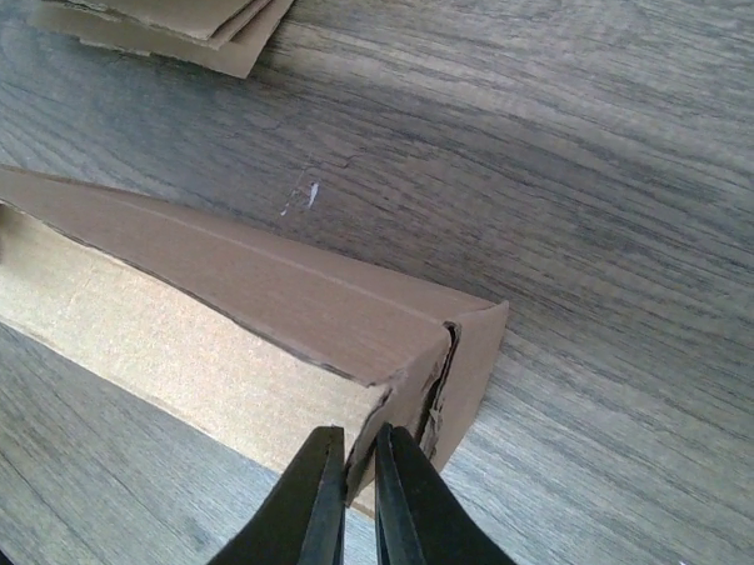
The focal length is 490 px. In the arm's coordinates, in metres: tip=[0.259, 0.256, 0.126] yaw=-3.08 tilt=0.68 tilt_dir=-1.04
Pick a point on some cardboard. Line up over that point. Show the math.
Cardboard: at (226, 56)
Spot straight below the gripper: (359, 454)
Error right in the picture: about -0.101 m
Error up in the picture: about 0.165 m
Picture right, in the arm's axes = (cos(yaw), sin(yaw)) = (cos(-3.08), sin(-3.08)) = (-0.998, -0.062)
Picture up, in the arm's axes = (-sin(yaw), cos(yaw)) = (0.062, -0.998)
Move = error right * picture right + error up * picture up = -0.101 * (-0.998, -0.062) + 0.165 * (0.062, -0.998) = (0.111, -0.158) m
Goal = tip + move = (0.259, 0.256) + (0.111, -0.158) = (0.370, 0.098) m
Length of the move = sqrt(0.111^2 + (-0.158)^2) = 0.193 m
Lined up before moving (within 0.02 m)? 0.193 >= 0.02, so no
